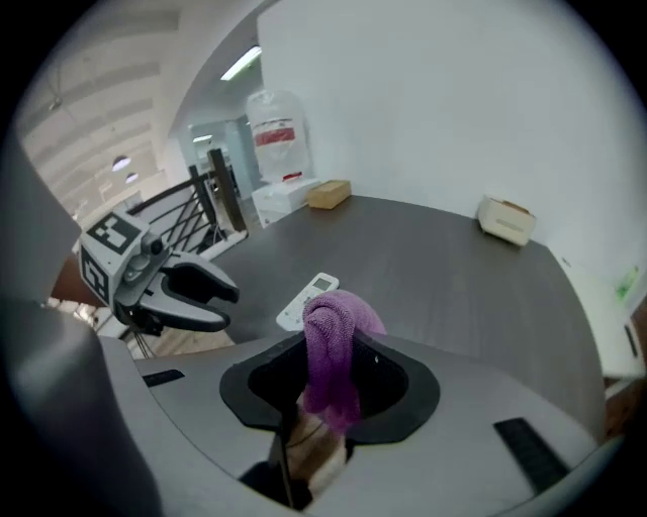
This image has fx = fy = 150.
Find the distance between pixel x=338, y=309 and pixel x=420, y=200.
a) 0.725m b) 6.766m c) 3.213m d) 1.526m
a
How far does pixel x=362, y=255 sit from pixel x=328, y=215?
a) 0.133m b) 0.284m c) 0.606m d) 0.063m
b
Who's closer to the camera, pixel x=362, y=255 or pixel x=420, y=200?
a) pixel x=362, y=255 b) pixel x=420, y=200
a
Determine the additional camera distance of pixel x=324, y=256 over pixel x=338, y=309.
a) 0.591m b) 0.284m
b
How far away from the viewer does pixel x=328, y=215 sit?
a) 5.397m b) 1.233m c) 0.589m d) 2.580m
c
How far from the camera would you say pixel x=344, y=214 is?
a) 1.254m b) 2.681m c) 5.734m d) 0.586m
d
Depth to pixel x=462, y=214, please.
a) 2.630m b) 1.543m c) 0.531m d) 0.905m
c
